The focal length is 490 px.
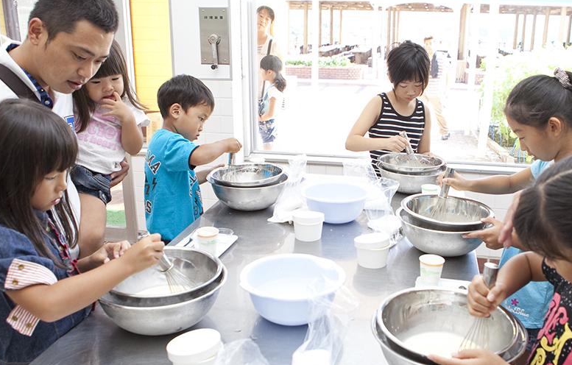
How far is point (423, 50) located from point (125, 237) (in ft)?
9.37

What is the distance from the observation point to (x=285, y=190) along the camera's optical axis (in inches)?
84.3

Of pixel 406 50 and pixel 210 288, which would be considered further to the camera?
pixel 406 50

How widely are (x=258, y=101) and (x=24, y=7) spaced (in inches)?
79.4

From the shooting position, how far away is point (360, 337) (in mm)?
1227

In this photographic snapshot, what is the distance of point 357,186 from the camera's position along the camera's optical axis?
2183mm

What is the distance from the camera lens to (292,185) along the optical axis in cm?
217

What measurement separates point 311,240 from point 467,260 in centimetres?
55

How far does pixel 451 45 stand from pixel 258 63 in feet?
5.15

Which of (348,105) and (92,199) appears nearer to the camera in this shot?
(92,199)

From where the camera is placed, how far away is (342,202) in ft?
6.36

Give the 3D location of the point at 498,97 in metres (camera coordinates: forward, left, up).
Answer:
(3.83, -1.66, 0.66)

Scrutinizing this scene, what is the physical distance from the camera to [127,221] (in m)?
4.09

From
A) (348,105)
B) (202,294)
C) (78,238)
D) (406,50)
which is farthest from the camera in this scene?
(348,105)

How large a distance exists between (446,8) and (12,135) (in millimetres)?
3565

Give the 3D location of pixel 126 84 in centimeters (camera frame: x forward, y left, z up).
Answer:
(222, 73, 45)

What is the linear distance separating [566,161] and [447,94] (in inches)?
128

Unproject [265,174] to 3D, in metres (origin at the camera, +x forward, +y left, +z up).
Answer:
(2.37, 0.10, 0.04)

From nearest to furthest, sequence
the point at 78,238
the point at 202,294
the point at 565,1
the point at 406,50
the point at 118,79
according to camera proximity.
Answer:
the point at 202,294 < the point at 78,238 < the point at 118,79 < the point at 406,50 < the point at 565,1

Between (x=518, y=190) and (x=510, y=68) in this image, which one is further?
(x=510, y=68)

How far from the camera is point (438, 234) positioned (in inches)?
63.1

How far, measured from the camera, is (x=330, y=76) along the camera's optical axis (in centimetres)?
443

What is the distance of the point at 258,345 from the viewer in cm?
118
